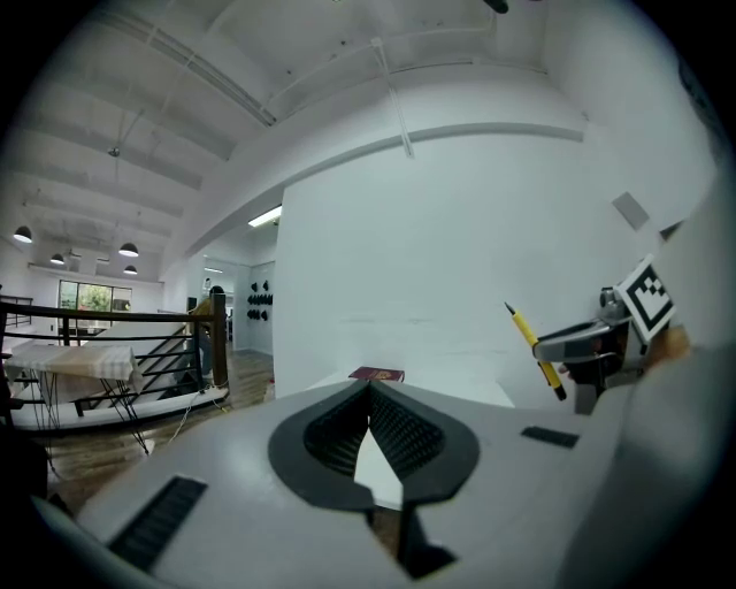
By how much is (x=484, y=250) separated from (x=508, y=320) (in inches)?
13.30

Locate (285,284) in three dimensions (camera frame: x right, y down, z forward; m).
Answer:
(-0.571, -0.063, 1.140)

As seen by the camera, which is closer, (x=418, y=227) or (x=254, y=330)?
(x=418, y=227)

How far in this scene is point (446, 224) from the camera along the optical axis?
77.9cm

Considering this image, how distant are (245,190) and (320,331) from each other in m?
1.782

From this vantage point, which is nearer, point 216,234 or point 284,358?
point 284,358

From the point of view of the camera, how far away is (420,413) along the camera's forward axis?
63 mm

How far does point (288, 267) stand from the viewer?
114.5cm

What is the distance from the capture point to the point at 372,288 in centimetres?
89.8

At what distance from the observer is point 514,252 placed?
650 mm

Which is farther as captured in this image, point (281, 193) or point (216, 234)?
point (216, 234)

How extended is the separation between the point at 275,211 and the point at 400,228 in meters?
3.075

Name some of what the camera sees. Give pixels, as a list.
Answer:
- knife (533,341)

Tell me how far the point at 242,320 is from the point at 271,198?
4.353 metres

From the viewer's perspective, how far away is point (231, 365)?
289.3 centimetres

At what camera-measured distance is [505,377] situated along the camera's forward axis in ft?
2.044

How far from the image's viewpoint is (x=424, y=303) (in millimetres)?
793

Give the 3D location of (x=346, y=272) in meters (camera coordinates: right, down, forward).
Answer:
(-0.119, -0.122, 0.963)
